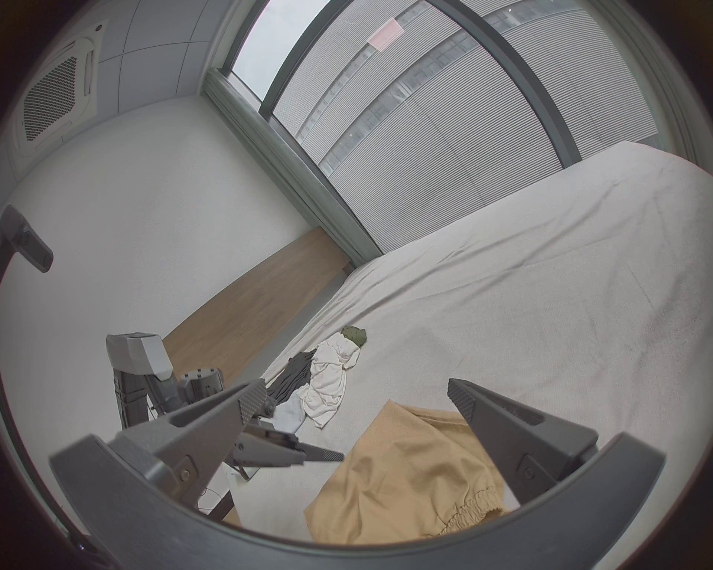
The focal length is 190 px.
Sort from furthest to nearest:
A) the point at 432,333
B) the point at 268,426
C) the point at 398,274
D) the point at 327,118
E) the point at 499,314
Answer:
the point at 327,118 → the point at 398,274 → the point at 432,333 → the point at 499,314 → the point at 268,426

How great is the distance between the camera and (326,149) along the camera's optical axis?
4.038ft

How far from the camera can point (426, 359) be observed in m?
0.37

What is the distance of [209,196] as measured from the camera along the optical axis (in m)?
1.05

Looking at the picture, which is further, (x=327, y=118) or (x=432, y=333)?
(x=327, y=118)

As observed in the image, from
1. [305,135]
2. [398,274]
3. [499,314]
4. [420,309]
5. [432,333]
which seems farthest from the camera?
[305,135]

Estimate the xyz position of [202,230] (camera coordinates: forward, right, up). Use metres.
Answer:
(0.982, -0.964, 0.346)

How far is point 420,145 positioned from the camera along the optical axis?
37.05 inches

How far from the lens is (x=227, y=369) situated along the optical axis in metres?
0.83

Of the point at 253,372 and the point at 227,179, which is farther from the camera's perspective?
the point at 227,179

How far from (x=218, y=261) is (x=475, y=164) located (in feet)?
5.24

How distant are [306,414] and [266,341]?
66.5 cm

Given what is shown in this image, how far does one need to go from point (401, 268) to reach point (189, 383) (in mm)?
865

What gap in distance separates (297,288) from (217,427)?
1.23 m

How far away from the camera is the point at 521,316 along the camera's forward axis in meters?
0.28

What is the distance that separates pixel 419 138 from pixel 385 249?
0.80m

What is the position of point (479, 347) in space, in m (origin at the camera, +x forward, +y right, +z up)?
(0.299, 0.220, -0.111)

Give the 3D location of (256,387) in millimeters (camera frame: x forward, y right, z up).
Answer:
(80, -48, -49)

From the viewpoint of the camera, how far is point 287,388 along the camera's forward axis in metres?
0.56

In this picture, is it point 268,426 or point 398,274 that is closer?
point 268,426

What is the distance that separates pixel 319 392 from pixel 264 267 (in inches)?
36.09

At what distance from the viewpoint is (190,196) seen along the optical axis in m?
0.96

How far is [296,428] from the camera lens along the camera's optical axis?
1.386 feet
